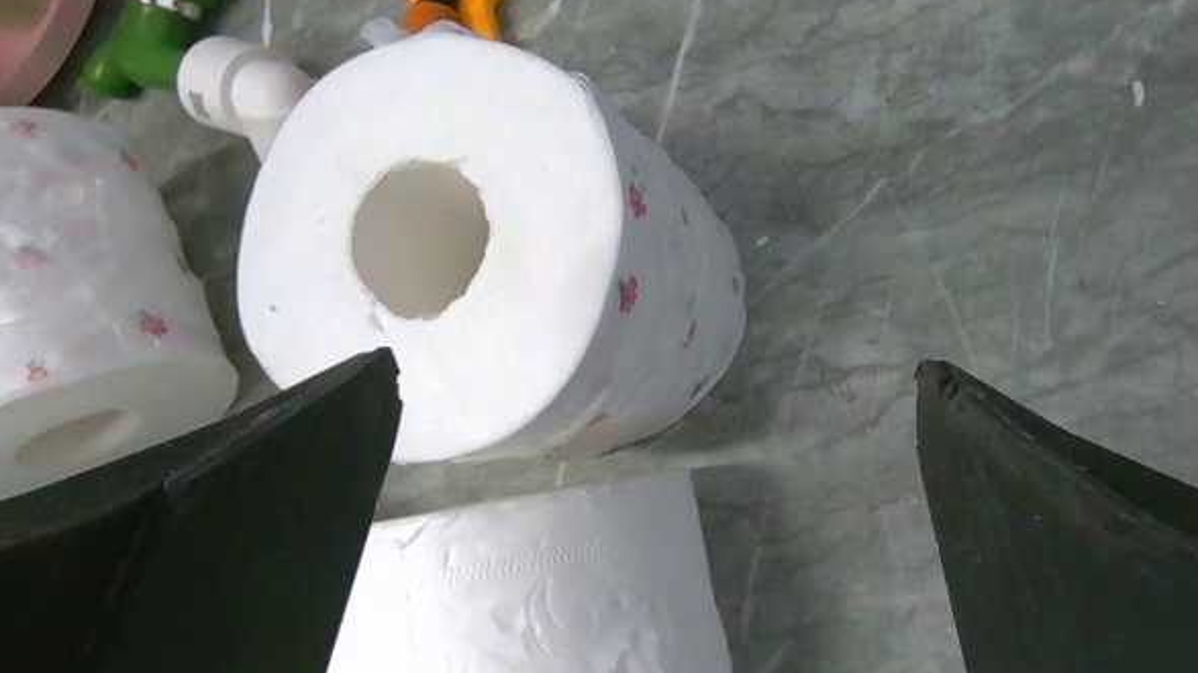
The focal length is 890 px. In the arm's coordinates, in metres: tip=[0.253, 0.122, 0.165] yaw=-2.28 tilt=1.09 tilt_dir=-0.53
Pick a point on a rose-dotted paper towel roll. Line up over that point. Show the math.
Rose-dotted paper towel roll: pixel (15, 294)
Spot straight below the gripper: (824, 405)
Error right in the image ≈ -0.244 m
Error up in the image ≈ 0.034 m
Image right, in the arm's axes = (cos(yaw), sin(yaw)) = (cos(-2.28), sin(-2.28)) = (-0.651, -0.759)
Image up, in the arm's axes = (-sin(yaw), cos(yaw)) = (0.759, -0.651)
Move = error right · image right + error up · image up = -0.244 · (-0.651, -0.759) + 0.034 · (0.759, -0.651) = (0.185, 0.163) m
Target = tip + move = (0.253, 0.122) + (0.185, 0.163) = (0.438, 0.285) m
Length of the move = √(0.185² + 0.163²) = 0.247 m
Already lined up (within 0.02 m)? 0.247 ≥ 0.02, so no
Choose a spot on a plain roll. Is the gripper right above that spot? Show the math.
Plain roll: pixel (531, 645)
Spot straight below the gripper: (824, 405)
Error right in the image ≈ -0.051 m
Error up in the image ≈ -0.058 m
Image right, in the arm's axes = (cos(yaw), sin(yaw)) = (cos(-2.28), sin(-2.28)) = (-0.651, -0.759)
Image up, in the arm's axes = (-sin(yaw), cos(yaw)) = (0.759, -0.651)
Move = error right · image right + error up · image up = -0.051 · (-0.651, -0.759) + (-0.058) · (0.759, -0.651) = (-0.011, 0.076) m
Target = tip + move = (0.253, 0.122) + (-0.011, 0.076) = (0.242, 0.198) m
Length of the move = √((-0.011)² + 0.076²) = 0.077 m
Lined up (within 0.02 m)? 0.077 ≥ 0.02, so no
